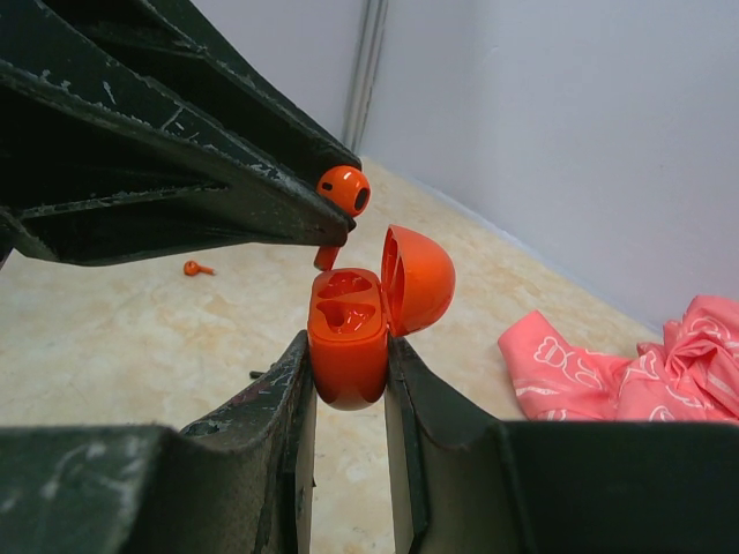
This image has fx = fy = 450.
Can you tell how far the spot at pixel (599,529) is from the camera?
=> About 1.2 inches.
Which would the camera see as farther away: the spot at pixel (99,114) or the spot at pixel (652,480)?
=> The spot at pixel (99,114).
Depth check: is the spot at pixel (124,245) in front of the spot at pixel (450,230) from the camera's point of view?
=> Yes.
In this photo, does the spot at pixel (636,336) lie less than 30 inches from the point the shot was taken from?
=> Yes.
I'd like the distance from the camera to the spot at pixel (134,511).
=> About 1.3 inches.
